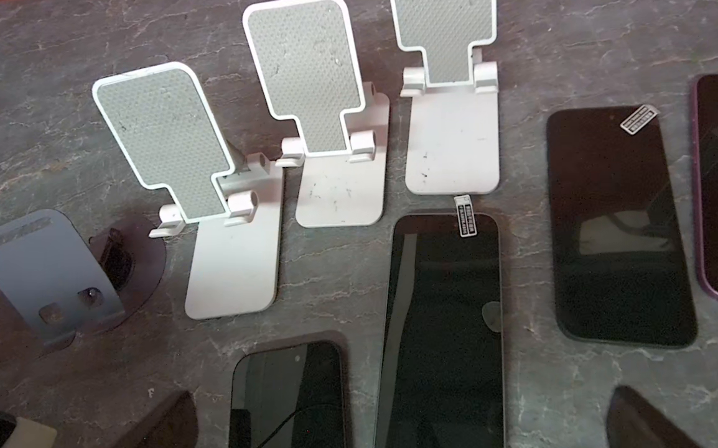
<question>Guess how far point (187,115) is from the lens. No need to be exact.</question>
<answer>25 centimeters</answer>
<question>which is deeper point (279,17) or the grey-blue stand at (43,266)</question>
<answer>The grey-blue stand at (43,266)</answer>
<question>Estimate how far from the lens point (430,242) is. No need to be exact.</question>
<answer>28 centimeters</answer>
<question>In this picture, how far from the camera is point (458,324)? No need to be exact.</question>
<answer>25 centimeters</answer>
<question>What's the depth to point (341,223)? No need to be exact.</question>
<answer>30 centimeters</answer>
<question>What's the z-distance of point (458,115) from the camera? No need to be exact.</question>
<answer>31 centimeters</answer>
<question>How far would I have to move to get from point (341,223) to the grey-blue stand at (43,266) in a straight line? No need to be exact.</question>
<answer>19 centimeters</answer>
